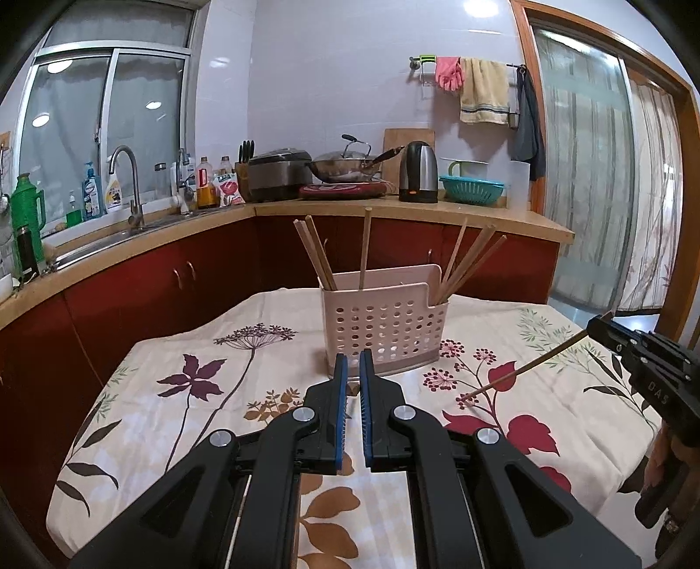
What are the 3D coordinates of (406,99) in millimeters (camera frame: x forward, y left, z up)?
(1063, -274, 972)

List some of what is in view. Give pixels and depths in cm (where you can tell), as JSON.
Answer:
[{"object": "pink perforated utensil holder", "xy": [385, 326], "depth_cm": 35.5}, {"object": "glass door", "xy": [582, 184]}, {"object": "table", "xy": [197, 394], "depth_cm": 33.3}, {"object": "red-cabinet counter", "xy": [175, 272], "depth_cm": 68.6}]

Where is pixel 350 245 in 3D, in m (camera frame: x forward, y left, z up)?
(0.885, 0.005, 0.162)

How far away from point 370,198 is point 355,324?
799mm

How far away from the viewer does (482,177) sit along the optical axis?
3.084ft

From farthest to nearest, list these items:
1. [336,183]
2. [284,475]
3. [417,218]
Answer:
[336,183], [417,218], [284,475]

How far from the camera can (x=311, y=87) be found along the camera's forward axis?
120.1cm

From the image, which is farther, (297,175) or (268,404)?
(297,175)

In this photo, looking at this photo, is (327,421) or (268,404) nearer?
(327,421)

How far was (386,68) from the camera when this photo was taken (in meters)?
1.016

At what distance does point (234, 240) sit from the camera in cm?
92.4

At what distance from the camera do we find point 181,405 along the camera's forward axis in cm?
31.0

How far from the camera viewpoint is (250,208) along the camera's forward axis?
0.956 m

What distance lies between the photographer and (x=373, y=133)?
3.944 feet

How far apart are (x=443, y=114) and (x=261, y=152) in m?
1.115

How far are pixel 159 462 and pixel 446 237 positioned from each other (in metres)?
0.827

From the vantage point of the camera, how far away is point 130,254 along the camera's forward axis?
527 mm

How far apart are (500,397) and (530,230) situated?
532 mm
